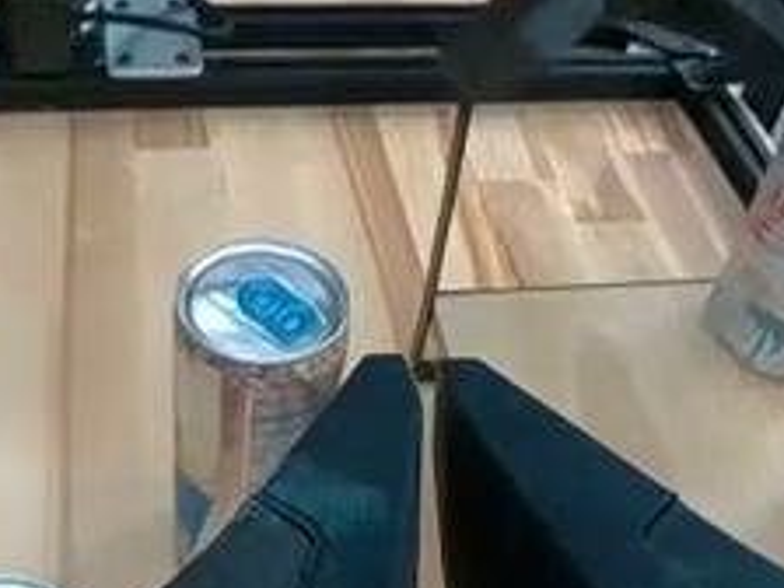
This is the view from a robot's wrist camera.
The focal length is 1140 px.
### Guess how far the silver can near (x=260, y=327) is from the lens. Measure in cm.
33.1 cm

